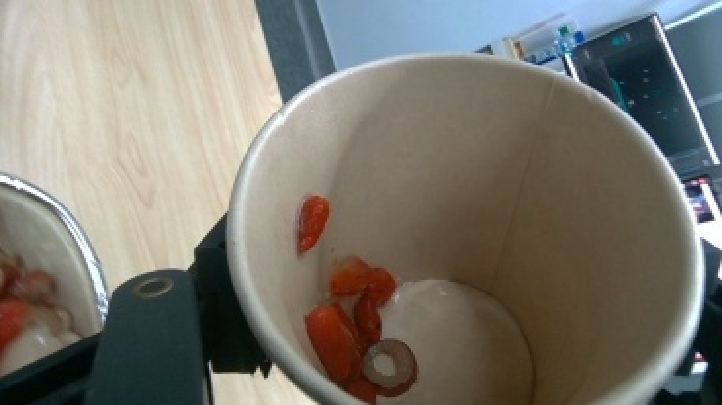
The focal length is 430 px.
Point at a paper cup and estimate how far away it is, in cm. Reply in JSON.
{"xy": [499, 186], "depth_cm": 11.8}
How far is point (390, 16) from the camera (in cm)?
157.6
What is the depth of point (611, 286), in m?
0.08
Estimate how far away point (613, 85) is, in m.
1.63
